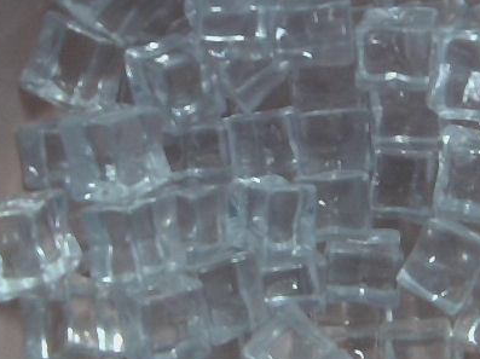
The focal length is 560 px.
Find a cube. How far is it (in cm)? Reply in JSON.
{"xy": [19, 245], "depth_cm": 15.4}
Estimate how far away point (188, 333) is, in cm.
17.0
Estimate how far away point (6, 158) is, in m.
0.160
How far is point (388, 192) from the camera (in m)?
0.181
